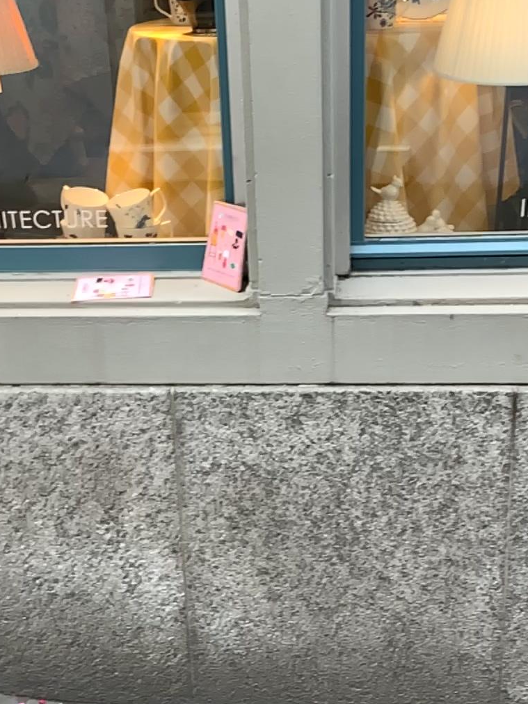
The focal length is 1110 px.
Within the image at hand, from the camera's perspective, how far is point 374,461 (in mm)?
2053

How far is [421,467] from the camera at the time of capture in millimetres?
2048

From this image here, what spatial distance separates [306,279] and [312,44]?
0.40 meters

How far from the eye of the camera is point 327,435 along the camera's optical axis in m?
2.04

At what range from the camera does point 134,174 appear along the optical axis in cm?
247

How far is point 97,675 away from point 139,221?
3.12ft

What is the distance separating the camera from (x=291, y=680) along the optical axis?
2.24 meters

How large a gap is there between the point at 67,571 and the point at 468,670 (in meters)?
0.82

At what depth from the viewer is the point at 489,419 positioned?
201 cm

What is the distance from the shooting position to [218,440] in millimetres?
2065

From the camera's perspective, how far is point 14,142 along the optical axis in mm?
3752

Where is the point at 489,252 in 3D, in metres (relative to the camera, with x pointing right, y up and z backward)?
(0.41, 0.18, -2.06)

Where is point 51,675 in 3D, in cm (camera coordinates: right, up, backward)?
(-44, -67, -228)

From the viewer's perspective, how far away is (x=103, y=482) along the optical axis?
2114mm

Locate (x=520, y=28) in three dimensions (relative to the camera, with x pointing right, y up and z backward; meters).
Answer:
(0.45, 0.57, -1.97)

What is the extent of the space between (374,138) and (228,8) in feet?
1.80
